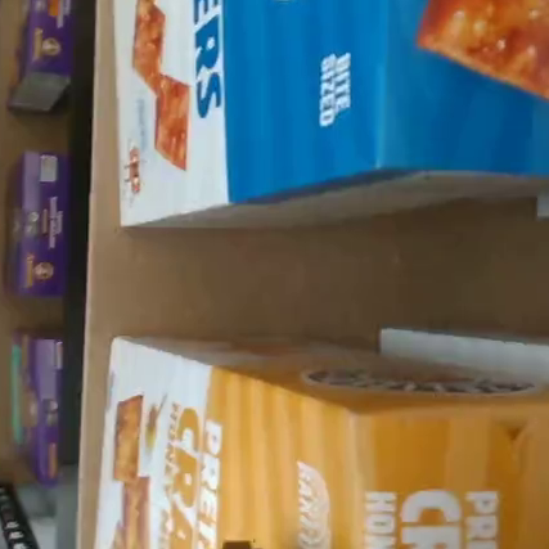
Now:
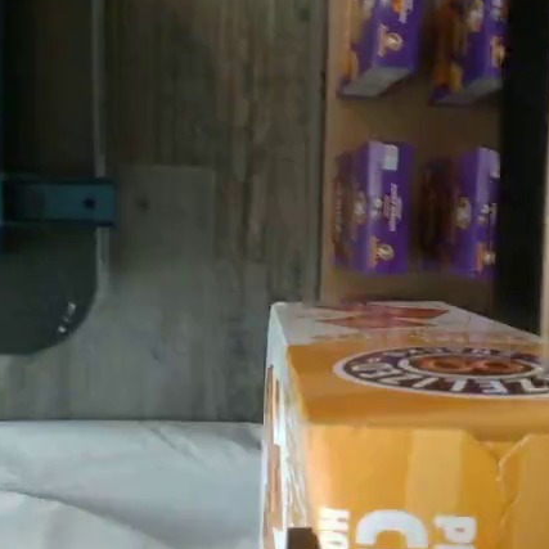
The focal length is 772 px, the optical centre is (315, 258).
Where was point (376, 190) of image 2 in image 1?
[32, 204]
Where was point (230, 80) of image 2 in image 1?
out of view
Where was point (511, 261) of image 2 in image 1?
[74, 243]
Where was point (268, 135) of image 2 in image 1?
out of view
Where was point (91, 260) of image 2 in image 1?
out of view
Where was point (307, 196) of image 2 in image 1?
out of view
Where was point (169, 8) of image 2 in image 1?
out of view
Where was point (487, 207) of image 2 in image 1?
hidden
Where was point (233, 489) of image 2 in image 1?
out of view
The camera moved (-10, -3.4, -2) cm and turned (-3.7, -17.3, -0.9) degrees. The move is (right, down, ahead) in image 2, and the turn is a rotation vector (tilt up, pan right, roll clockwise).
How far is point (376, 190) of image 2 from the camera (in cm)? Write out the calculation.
Match in image 1: (32, 204)
Lens distortion: small
With the camera's turn undone = (32, 204) rotated by (3.7, 17.3, 0.9) degrees = (277, 156)
Disparity in x = 277 - 376 = -99 px
Pixels from centre = 277 - 315 = -38 px
Depth = (focal length * move right - pixels from centre * move ahead) / disparity = (772 * (-10) - (-38) * (-2)) / (-99) = (-7720 - 76) / (-99) = -7796 / (-99) = 78.7 cm
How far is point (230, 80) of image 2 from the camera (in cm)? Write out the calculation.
Match in image 1: out of view, so can't triangulate
Depth by eye ≈ 104.6 cm
